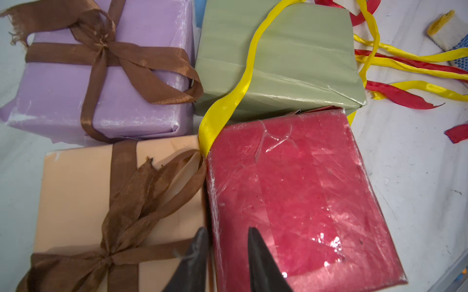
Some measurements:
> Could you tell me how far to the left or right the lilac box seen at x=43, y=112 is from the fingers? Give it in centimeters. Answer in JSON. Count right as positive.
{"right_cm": -14.6}
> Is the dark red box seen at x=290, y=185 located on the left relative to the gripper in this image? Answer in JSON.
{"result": false}
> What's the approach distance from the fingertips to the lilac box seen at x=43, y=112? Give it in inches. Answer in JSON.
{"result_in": 2.4}
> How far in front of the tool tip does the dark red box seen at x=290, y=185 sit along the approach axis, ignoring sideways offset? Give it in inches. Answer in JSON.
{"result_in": 1.5}
